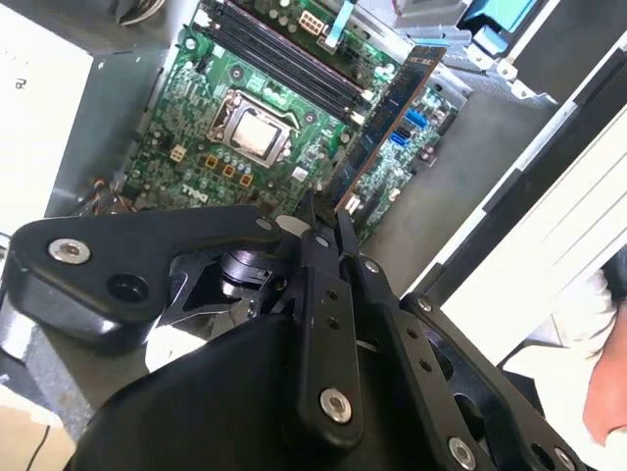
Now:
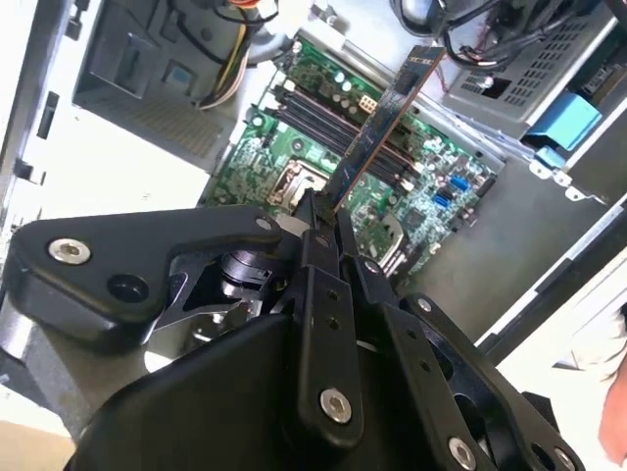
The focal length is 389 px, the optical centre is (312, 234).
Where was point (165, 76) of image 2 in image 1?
out of view
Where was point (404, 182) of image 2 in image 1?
[353, 114]
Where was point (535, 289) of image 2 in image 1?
[482, 209]
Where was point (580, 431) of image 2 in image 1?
[565, 414]
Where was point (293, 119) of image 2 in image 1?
[230, 41]
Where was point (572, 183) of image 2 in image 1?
[518, 76]
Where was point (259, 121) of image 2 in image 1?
[192, 43]
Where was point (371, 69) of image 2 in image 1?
out of view
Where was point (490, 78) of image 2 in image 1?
out of view
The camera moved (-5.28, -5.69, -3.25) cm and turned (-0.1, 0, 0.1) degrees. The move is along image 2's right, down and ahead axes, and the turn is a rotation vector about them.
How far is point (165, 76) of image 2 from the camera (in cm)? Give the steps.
In image 1: out of view, so can't triangulate
Estimated depth ≈ 34.3 cm
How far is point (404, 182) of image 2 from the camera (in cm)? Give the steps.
In image 1: (353, 114)
Lens distortion: small
With the camera's turn undone = (353, 114) rotated by (0.1, 0, -0.1) degrees = (353, 113)
Parallax in y = 113 - 182 = -69 px
Pixels from centre = 113 - 234 = -121 px
Depth = (focal length × move down - pixels from centre × move ahead) / parallax = (389 × (-5.69) - (-121) × (-3.25)) / (-69) = (-2213.41 - 393.25) / (-69) = -2606.66 / (-69) = 37.8 cm
